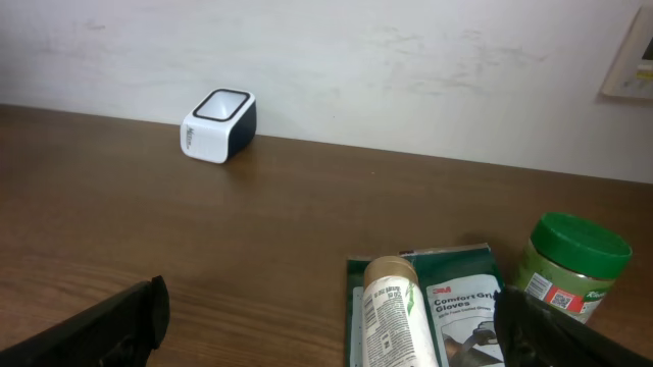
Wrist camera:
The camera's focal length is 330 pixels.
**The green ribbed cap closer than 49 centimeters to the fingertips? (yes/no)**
Yes

